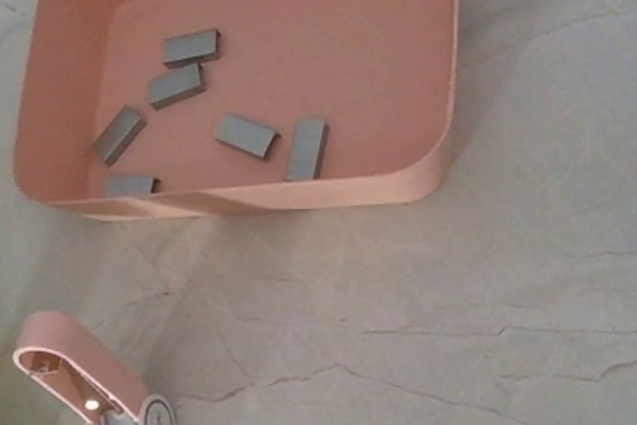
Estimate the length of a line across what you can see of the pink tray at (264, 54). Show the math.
Actual span ≈ 17.9 cm
Endpoints: (29, 54), (454, 54)
Apparent span = 454 − 29 = 425 px
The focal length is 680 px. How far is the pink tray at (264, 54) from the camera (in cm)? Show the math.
Distance = focal length × actual span / apparent span = 680 × 17.9 / 425 = 28.6 cm
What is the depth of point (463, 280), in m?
0.24
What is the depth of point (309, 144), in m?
0.27
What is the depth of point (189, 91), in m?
0.30
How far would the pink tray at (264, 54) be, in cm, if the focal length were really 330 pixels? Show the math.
Distance = focal length × actual span / apparent span = 330 × 17.9 / 425 = 13.9 cm
